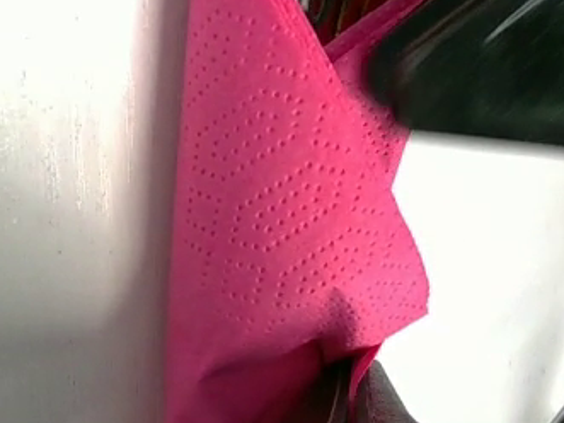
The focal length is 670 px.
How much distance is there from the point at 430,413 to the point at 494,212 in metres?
0.083

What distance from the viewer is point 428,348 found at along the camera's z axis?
9.19 inches

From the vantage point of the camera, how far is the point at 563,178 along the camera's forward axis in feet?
0.990

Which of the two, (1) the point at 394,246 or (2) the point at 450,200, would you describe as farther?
(2) the point at 450,200

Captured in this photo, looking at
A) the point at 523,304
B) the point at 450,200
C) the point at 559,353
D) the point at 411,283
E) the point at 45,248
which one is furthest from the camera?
the point at 559,353

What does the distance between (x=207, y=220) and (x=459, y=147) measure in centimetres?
11.3

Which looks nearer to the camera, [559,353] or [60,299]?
[60,299]

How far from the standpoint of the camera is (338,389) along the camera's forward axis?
11.8 centimetres

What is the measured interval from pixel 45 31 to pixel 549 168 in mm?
235

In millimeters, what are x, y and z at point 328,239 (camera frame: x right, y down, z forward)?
(7, 5, 117)

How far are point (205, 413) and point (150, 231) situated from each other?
3.8 centimetres

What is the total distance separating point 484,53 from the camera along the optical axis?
0.108m

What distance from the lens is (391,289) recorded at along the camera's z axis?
125mm

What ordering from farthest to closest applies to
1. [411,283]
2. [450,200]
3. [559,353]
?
1. [559,353]
2. [450,200]
3. [411,283]

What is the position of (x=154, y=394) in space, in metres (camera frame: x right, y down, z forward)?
(-0.026, 0.036, 0.131)

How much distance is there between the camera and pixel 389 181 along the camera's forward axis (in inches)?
5.01

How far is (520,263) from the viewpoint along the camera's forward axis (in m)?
0.289

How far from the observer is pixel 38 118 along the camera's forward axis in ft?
0.322

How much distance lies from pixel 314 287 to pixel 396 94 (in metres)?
0.036

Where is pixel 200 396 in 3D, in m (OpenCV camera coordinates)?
(-0.016, 0.035, 0.127)

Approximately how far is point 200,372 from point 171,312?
0.012m

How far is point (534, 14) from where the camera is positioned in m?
0.106

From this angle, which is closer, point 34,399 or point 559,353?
point 34,399
